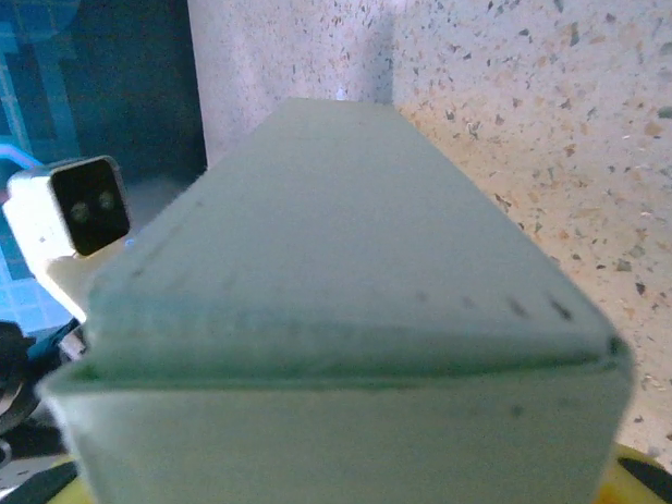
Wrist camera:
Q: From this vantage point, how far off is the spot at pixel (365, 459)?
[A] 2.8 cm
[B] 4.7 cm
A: [B]
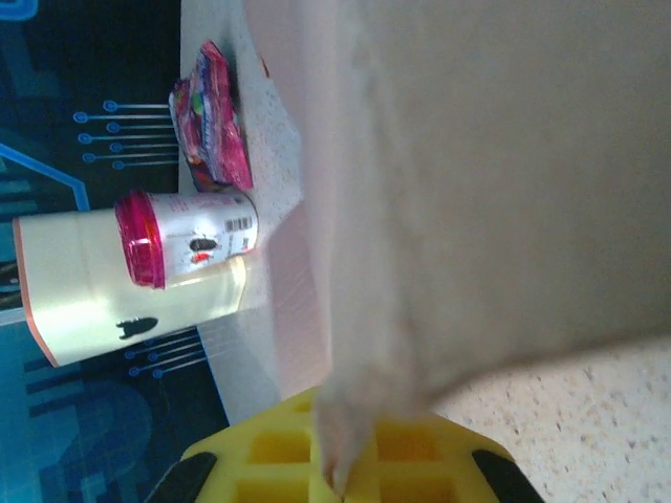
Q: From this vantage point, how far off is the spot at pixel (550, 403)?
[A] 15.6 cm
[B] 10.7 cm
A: [A]
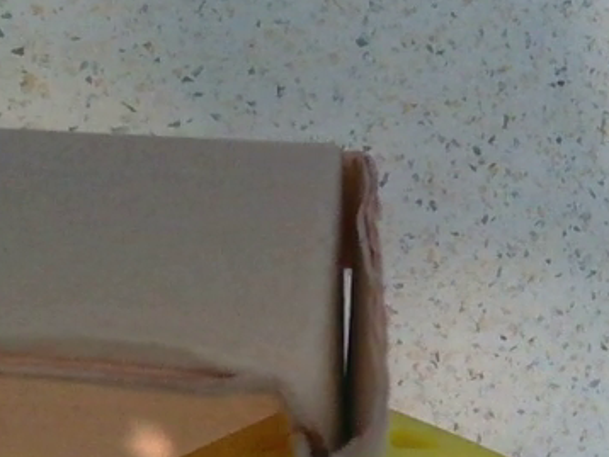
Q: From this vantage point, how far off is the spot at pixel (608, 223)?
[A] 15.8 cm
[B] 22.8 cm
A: [B]
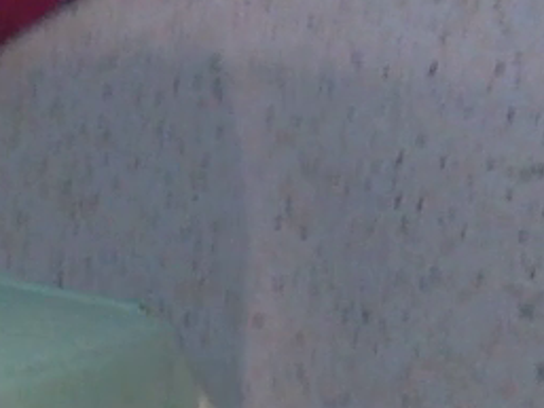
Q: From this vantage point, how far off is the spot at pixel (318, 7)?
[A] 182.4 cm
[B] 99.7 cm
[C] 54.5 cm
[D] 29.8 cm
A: [D]
